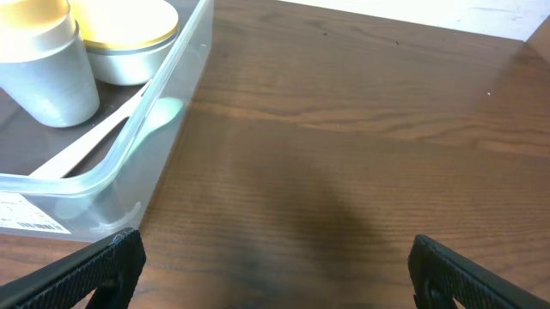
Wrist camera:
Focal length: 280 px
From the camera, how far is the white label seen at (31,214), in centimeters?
~17.3 centimeters
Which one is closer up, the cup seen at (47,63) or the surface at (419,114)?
the cup seen at (47,63)
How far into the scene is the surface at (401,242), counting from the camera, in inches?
~9.5 inches
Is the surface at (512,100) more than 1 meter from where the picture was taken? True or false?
false
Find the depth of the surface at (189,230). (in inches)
~8.8 inches
